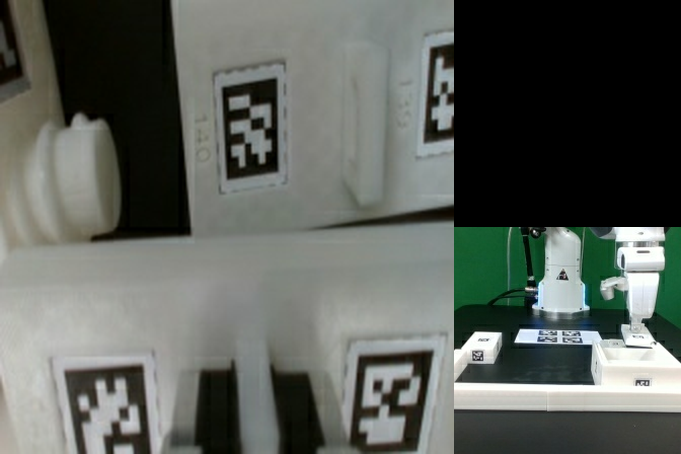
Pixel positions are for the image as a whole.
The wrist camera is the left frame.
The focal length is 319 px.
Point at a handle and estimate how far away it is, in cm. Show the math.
Pixel: (361, 122)
Edge pixels: (343, 123), (386, 123)
Span in the image = 386 - 343 = 43 px
Actual span ~ 1.5 cm
Distance = focal length * actual span / span in the image = 319 * 1.5 / 43 = 11.1 cm
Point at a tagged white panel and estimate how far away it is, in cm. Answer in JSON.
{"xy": [102, 325], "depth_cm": 7.5}
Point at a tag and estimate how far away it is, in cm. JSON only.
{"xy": [248, 122], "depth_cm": 11.7}
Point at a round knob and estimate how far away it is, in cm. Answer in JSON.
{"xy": [71, 173], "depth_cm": 9.1}
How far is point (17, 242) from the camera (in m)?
0.091
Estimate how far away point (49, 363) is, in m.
0.076
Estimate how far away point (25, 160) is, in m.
0.093
